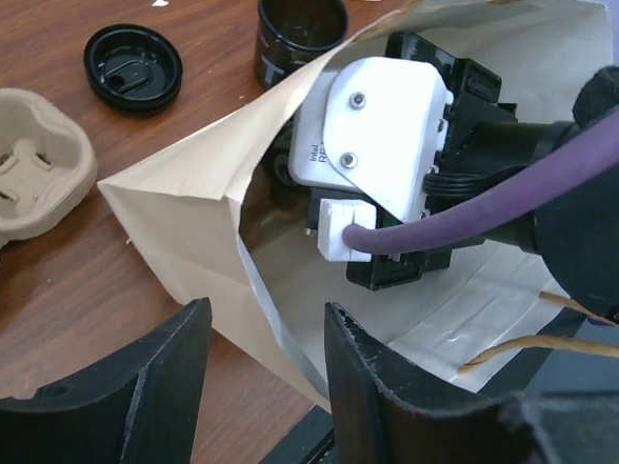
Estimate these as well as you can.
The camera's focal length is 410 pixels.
Looking from the camera, on which side of the black coffee cup would you find the black lid, left or right?
=> left
Going straight to the black coffee cup from the black lid, does the wrist move toward the image's right or left side?
=> right
